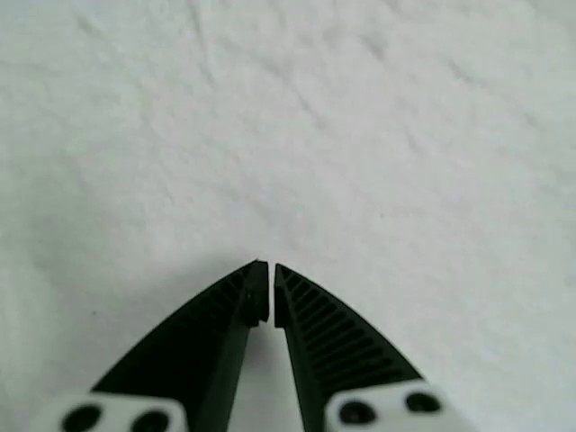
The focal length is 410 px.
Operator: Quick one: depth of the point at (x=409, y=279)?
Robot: 5.4 inches
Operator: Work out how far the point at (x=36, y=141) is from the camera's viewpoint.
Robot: 6.5 inches
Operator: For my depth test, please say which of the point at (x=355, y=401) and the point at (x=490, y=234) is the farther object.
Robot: The point at (x=490, y=234)
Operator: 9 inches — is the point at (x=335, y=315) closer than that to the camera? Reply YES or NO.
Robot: YES
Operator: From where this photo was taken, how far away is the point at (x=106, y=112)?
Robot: 6.4 inches
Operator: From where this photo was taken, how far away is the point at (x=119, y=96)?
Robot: 6.4 inches
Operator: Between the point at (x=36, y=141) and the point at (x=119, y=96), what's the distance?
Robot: 1.5 inches
